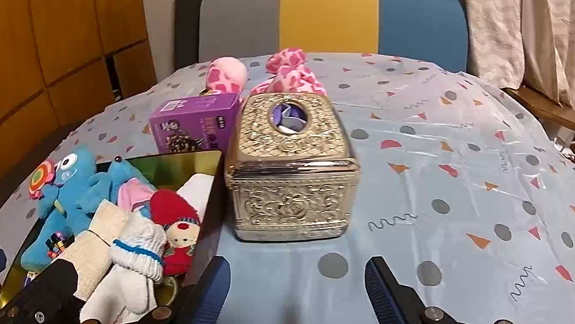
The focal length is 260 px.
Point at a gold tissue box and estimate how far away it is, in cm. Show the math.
Location: (290, 164)
Edges: (226, 167), (358, 162)
Apparent size = √((358 - 226)² + (167 - 162)²) = 132 px
Physical size ≈ 11.4 cm
Depth = focal length · physical size / apparent size = 260 · 11.4 / 132 = 22.5 cm
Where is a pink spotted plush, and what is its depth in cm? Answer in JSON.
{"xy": [286, 74], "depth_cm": 33.1}
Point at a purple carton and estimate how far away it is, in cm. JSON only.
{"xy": [193, 126], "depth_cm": 31.4}
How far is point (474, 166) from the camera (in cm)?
38.0
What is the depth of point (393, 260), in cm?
25.6
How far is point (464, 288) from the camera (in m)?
0.219
